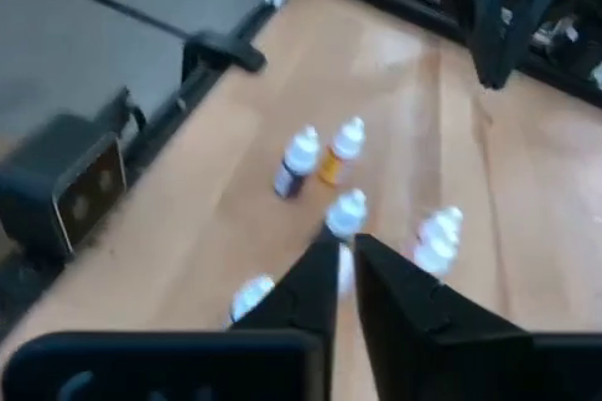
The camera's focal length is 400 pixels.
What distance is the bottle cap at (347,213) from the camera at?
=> 0.199 m or so.
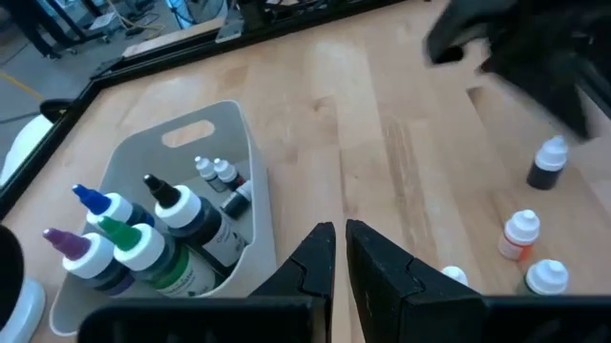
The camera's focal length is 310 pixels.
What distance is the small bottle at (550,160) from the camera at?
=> 0.220 m or so.
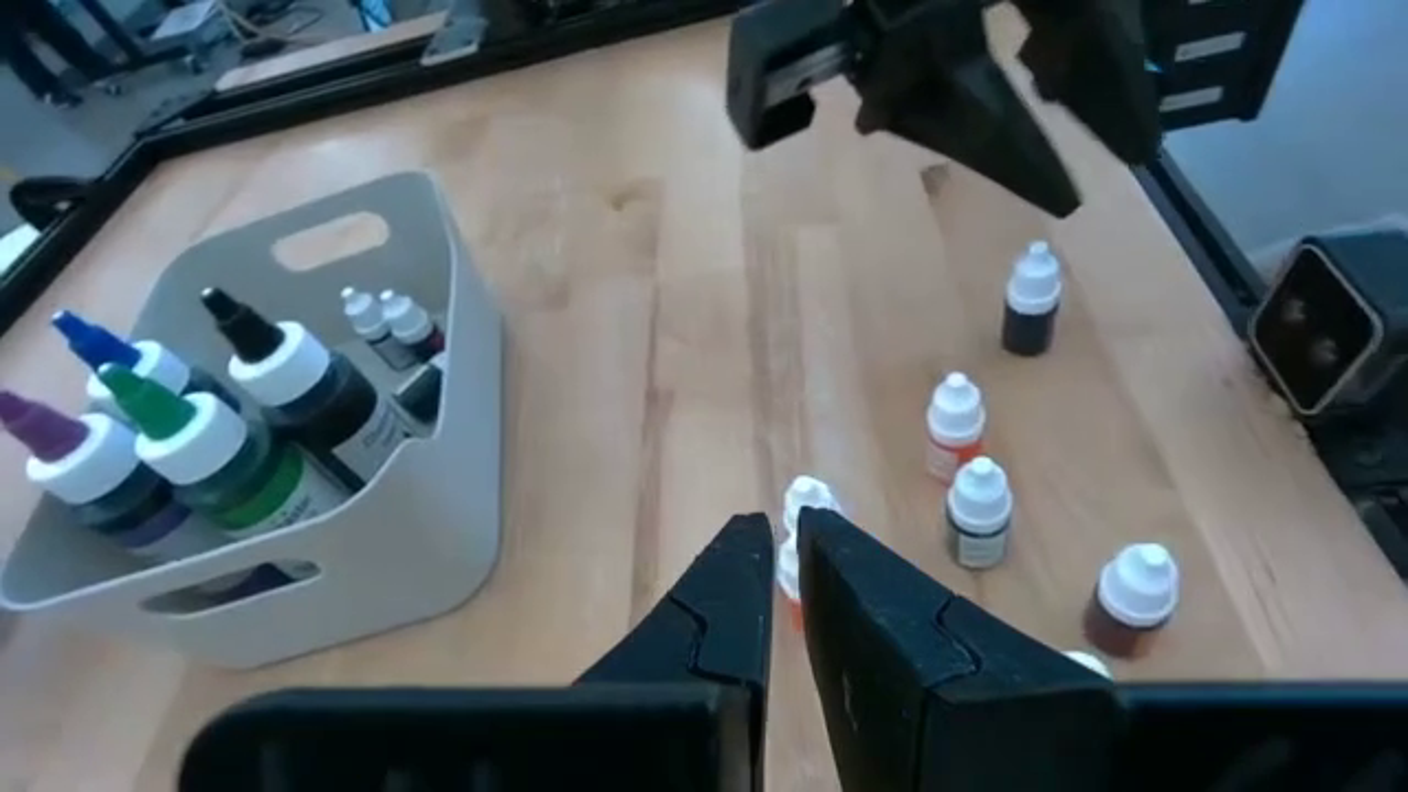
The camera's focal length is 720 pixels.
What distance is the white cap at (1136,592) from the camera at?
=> 0.182 m or so.
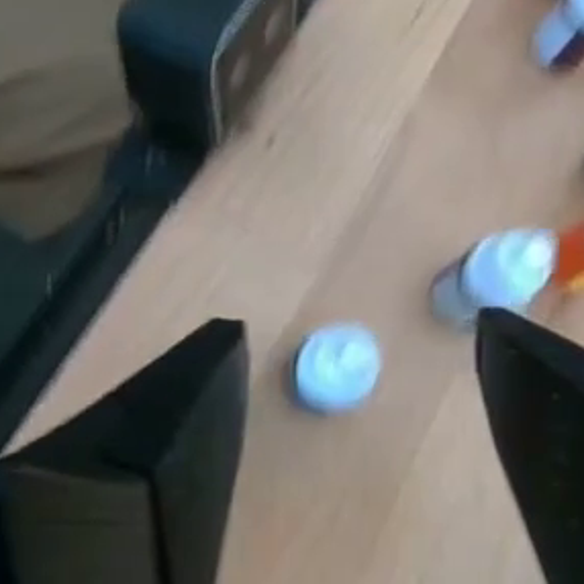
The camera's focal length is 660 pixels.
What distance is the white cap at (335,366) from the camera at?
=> 0.140 m or so.
